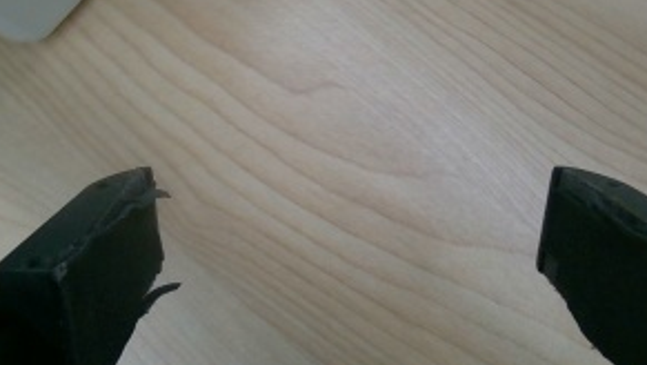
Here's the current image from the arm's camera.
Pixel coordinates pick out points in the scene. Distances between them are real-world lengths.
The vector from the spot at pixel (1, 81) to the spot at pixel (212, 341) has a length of 13.0cm.
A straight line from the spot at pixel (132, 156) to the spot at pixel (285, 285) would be 7.5cm long.
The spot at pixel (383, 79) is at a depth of 17.8cm.
